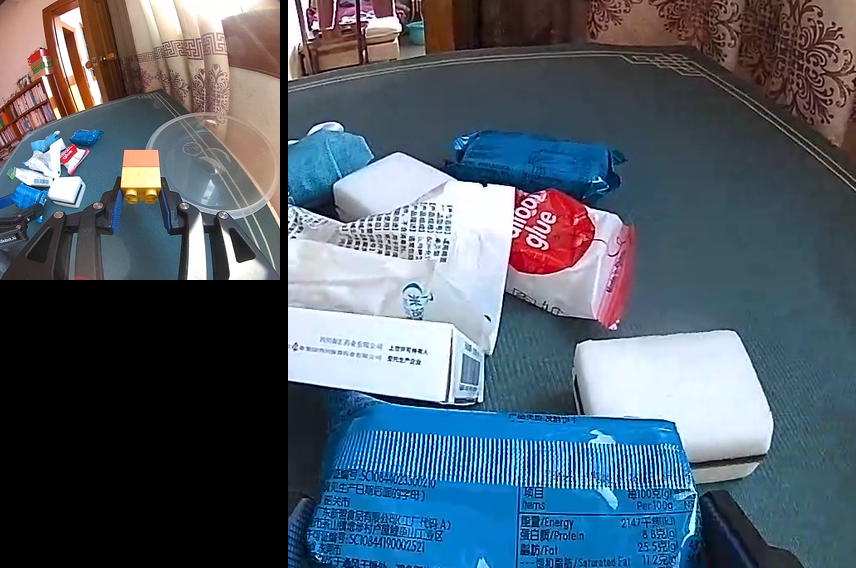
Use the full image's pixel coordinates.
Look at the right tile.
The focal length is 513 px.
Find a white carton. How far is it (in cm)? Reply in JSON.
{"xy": [308, 348], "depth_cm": 12.8}
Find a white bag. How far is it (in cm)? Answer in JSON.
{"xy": [374, 261], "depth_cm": 17.6}
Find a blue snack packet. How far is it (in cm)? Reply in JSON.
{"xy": [507, 510], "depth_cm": 10.2}
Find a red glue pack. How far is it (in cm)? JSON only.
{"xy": [565, 252], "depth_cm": 20.6}
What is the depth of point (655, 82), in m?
0.414
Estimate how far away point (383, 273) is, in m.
0.176
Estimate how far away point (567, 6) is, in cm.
75.1
